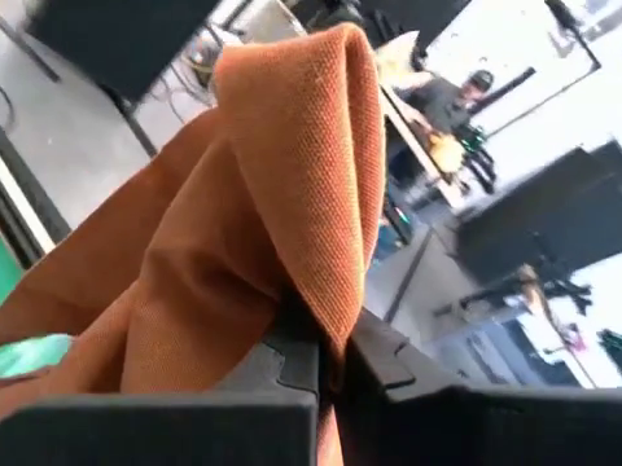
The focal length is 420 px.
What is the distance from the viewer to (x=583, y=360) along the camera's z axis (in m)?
2.655

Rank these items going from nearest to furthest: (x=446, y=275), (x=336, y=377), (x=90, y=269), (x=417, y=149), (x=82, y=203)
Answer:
(x=336, y=377) → (x=90, y=269) → (x=82, y=203) → (x=417, y=149) → (x=446, y=275)

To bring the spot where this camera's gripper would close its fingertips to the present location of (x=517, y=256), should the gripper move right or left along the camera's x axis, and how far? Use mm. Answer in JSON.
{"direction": "right", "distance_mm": 1814}

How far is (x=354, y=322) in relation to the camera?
8.4cm

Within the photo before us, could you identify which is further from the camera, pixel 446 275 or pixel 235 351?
pixel 446 275

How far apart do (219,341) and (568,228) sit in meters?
4.112

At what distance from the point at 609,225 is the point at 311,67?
13.564ft

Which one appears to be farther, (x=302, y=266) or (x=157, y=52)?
(x=157, y=52)

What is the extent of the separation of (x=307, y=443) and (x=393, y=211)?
8.695 feet

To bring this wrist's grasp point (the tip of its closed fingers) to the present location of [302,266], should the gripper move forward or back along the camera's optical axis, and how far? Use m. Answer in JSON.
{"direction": "back", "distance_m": 0.024}

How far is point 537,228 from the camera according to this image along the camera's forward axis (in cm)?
373.5

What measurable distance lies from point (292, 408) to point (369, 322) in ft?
0.168

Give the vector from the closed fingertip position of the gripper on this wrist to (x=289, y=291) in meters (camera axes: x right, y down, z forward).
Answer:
(-0.007, -0.005, -0.009)

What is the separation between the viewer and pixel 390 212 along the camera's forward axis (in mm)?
2605

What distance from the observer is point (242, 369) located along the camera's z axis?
0.064 meters

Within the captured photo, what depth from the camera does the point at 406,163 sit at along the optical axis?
3080mm

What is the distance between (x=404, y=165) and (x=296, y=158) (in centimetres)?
311.4

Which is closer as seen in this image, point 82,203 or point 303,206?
point 303,206

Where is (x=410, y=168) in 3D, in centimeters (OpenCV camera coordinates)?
(70.0, -45.8, 306.8)

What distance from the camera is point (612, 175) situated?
11.729ft

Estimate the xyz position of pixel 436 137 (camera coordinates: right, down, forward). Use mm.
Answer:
(789, -607, 2743)

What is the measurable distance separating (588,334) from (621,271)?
94.3 centimetres

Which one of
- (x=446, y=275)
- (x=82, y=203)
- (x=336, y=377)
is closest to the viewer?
(x=336, y=377)

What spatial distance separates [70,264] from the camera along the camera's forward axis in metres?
0.157

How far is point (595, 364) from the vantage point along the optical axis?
2679 mm

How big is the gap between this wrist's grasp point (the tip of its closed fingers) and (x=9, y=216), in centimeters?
48.7

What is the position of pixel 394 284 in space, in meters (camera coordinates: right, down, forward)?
(0.636, 0.394, 3.300)
